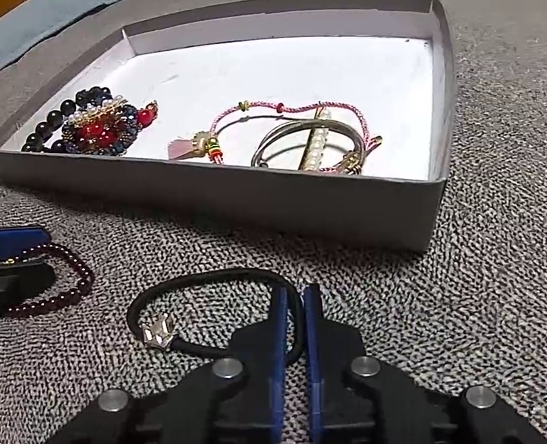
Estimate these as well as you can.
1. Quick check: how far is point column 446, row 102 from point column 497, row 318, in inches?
approx. 3.5 in
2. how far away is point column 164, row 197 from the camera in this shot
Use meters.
approx. 0.150 m
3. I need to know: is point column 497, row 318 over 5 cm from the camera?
yes
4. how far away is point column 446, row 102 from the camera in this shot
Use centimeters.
approx. 13.3 cm
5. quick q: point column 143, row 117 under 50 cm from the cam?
yes
